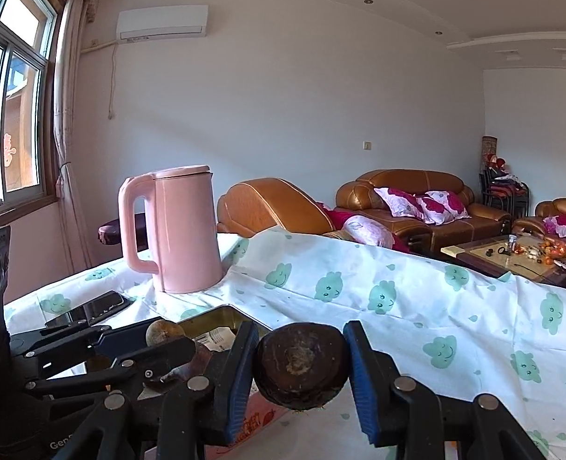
How far is the dark brown fruit at 301,367 to the cloud-print tablecloth at 434,307 (centimeters)? Digits only.
Answer:
36.1
Find which of the dark brown fruit at 301,367 and the cloud-print tablecloth at 434,307 lies farther from the camera.
Answer:
cloud-print tablecloth
depth from camera for the point at 323,286
Give it in centimeters. Digits only.
Answer:
46.9
